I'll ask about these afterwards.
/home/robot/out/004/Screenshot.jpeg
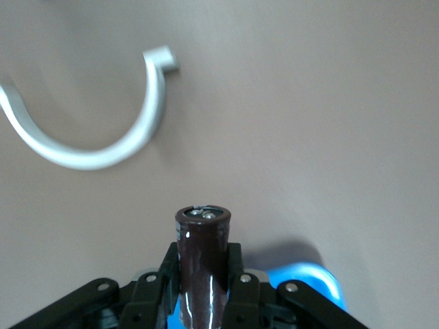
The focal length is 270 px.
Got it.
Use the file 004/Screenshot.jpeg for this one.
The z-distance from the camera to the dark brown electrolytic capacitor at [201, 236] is 12.9 centimeters.
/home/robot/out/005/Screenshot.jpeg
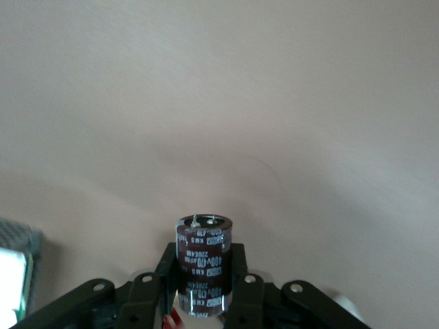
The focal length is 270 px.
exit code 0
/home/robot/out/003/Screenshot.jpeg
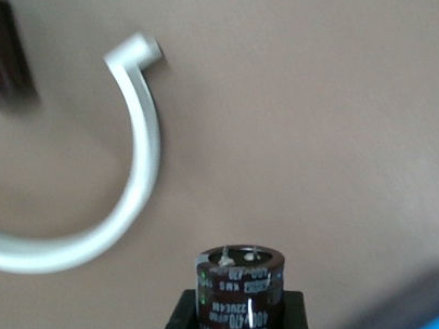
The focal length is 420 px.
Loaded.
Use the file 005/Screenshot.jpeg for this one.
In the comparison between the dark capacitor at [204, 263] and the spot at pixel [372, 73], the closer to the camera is the dark capacitor at [204, 263].
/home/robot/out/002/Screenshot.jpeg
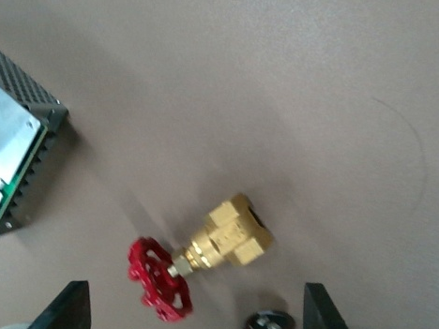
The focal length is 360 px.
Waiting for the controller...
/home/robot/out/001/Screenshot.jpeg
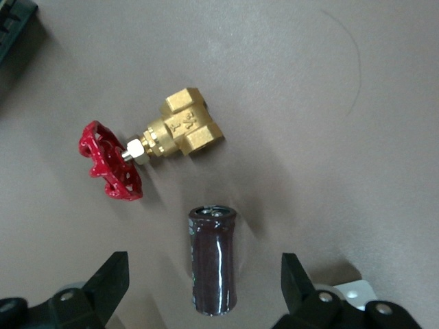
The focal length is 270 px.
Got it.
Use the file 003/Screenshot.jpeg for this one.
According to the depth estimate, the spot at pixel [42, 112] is 27.8 centimeters from the camera.
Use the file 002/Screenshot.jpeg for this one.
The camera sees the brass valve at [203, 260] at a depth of 19.8 centimeters.
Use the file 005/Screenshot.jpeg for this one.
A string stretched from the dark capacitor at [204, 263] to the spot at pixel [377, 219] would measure 17.9 centimeters.
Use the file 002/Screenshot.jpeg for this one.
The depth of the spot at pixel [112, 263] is 24.8 centimeters.
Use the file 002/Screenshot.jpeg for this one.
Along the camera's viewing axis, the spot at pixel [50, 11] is 23.6 centimeters out.
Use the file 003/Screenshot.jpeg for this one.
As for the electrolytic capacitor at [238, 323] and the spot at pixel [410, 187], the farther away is the spot at pixel [410, 187].
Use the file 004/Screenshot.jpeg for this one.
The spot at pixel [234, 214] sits 30.2 centimeters from the camera.
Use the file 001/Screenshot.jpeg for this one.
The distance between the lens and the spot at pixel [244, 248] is 18.2 centimeters.
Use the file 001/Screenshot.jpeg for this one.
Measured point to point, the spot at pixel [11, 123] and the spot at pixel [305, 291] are 22.5 centimeters apart.
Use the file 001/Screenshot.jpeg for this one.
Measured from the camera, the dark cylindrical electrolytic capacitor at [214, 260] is 15.7 centimeters away.
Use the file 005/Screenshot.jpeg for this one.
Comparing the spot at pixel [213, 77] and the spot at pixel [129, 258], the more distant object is the spot at pixel [129, 258].
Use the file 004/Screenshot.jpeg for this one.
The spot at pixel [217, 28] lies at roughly 26.4 centimeters from the camera.
